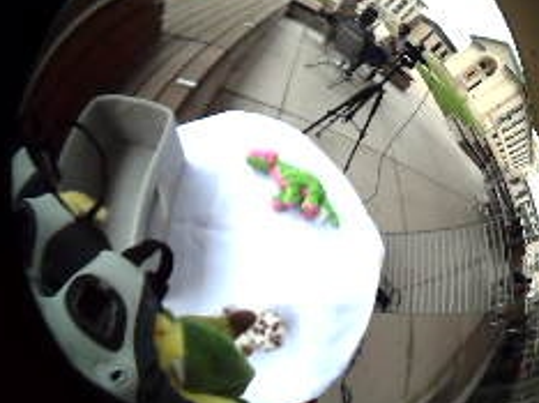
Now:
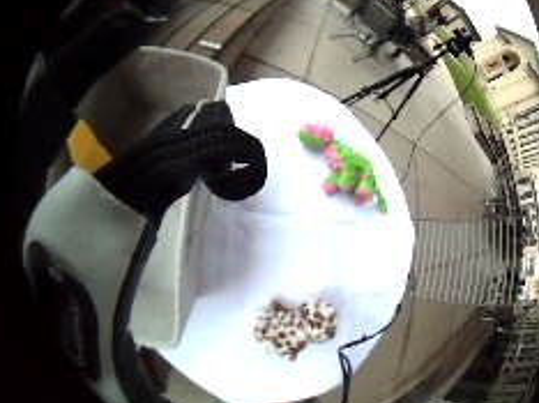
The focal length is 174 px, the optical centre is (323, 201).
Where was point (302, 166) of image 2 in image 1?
[252, 187]
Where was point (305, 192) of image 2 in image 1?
[253, 210]
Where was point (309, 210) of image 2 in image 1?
[258, 227]
